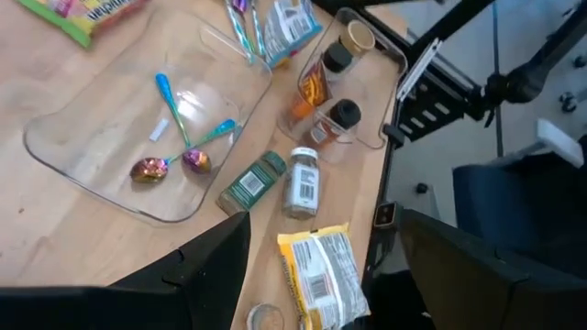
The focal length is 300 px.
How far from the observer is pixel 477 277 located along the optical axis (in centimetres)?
6.7

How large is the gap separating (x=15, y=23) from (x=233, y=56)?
0.288 metres

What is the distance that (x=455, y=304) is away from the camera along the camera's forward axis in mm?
76

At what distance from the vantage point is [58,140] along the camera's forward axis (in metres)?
0.359

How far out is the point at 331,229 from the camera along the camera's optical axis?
0.462 metres

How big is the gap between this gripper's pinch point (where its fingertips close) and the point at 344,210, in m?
0.420

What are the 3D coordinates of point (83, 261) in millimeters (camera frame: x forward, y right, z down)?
(332, -240, 106)

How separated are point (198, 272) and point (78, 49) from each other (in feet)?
1.570

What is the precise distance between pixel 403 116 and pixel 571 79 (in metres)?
4.366

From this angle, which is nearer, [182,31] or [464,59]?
[182,31]

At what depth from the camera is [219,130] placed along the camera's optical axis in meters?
0.456

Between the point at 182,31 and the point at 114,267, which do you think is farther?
the point at 182,31

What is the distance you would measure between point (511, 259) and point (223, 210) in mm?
386

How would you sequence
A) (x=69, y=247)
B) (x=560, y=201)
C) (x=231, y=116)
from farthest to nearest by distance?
(x=560, y=201) > (x=231, y=116) > (x=69, y=247)

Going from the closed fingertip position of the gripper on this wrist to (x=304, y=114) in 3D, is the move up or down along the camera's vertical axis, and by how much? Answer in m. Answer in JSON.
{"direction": "up", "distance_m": 0.104}

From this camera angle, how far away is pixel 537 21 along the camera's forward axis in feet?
12.657

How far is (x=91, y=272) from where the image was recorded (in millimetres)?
332

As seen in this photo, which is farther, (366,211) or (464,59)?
(464,59)

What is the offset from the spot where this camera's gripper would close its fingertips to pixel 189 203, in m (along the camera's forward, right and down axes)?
(0.296, -0.156, 0.030)

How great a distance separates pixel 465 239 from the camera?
0.078 m

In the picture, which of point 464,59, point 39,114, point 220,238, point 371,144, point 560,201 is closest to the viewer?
point 220,238

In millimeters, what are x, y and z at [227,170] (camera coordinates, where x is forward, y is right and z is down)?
(447, -102, 3)

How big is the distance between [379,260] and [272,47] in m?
0.418

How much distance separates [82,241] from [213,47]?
1.158 ft

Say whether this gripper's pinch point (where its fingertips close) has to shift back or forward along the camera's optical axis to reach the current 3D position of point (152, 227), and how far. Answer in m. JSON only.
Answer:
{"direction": "forward", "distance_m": 0.266}

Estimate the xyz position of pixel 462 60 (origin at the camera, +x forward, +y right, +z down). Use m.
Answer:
(2.651, 1.502, -0.965)

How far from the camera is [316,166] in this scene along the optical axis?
47.1 centimetres
